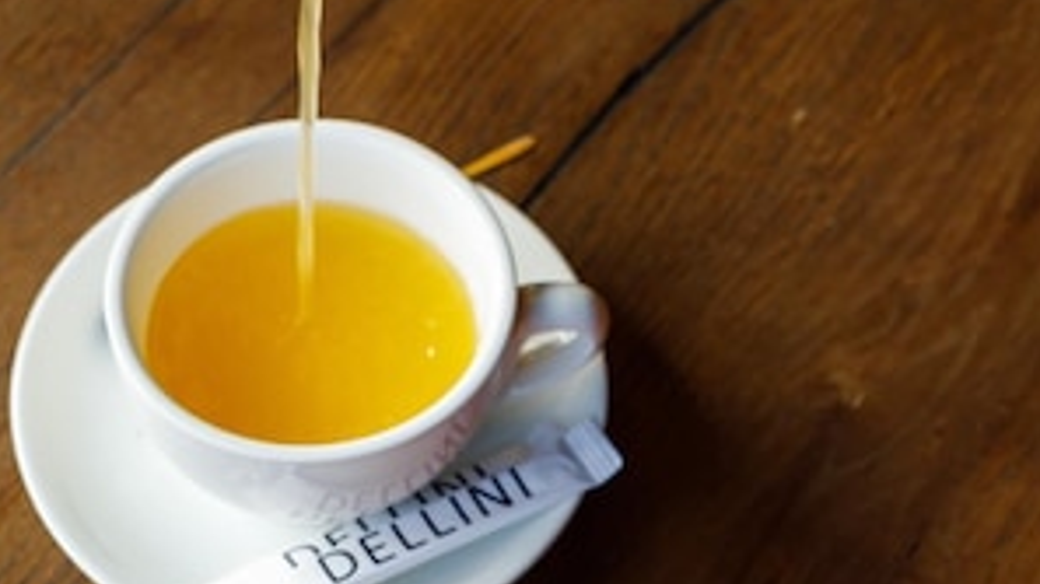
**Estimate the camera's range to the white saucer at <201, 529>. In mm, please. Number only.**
1026

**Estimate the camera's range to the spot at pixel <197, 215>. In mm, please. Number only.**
1045

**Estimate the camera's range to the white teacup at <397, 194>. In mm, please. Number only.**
1054

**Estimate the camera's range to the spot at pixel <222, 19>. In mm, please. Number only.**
1141

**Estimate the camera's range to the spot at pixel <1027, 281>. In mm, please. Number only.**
1101

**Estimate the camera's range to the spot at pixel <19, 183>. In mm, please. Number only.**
1103

